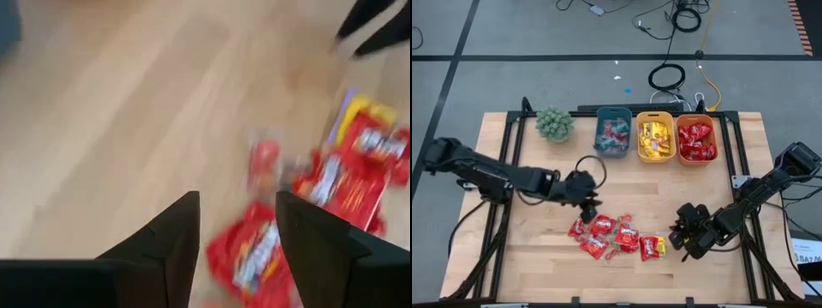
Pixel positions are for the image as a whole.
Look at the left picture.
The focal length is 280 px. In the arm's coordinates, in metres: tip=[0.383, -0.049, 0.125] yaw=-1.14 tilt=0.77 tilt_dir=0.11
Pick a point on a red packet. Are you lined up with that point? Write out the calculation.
Red packet: at (254, 249)
Going straight down, the gripper lands at: (178, 236)
Offset right in the image ≈ 0.055 m
Offset up in the image ≈ -0.011 m
Image right, in the arm's axes = (cos(yaw), sin(yaw)) = (cos(-1.14), sin(-1.14)) = (0.418, -0.909)
Image up, in the arm's axes = (-sin(yaw), cos(yaw)) = (0.909, 0.418)
Move = offset right × image right + offset up × image up = 0.055 × (0.418, -0.909) + (-0.011) × (0.909, 0.418) = (0.013, -0.055) m
Goal = tip + move = (0.383, -0.049) + (0.013, -0.055) = (0.396, -0.104) m
Length of the move = √(0.013² + (-0.055)²) = 0.057 m
Lined up (within 0.02 m)? 0.057 ≥ 0.02, so no
